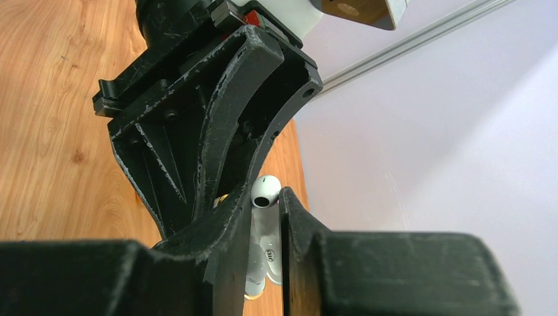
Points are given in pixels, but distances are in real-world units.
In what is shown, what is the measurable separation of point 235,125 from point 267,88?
3.6cm

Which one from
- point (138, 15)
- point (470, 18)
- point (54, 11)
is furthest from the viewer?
point (470, 18)

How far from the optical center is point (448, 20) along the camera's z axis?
726 mm

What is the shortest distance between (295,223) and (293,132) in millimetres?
813

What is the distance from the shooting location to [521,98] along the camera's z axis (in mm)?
605

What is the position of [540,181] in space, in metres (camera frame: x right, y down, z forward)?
(0.500, 0.045, 0.548)

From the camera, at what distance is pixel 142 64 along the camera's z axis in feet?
0.440

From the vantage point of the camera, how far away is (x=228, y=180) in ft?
0.545

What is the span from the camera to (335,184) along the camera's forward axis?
79.2 centimetres

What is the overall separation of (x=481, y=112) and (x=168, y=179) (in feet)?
2.363

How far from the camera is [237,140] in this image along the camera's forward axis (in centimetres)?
16.5

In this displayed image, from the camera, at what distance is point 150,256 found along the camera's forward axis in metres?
0.033

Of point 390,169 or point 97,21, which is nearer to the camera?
point 97,21

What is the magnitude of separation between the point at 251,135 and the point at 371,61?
76.3cm

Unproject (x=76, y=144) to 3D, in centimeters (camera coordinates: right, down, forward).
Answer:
(-24.6, -1.6, 34.3)

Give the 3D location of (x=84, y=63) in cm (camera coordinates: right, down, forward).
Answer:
(-26.9, -13.1, 39.0)

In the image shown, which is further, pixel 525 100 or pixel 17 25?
pixel 525 100

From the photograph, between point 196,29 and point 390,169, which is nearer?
point 196,29

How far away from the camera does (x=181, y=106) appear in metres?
0.137

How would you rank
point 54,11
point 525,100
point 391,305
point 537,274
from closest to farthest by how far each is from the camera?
1. point 391,305
2. point 54,11
3. point 537,274
4. point 525,100

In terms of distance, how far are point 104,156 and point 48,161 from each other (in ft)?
0.205

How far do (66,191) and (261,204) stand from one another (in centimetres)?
30.9

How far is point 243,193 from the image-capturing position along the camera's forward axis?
12.8 cm
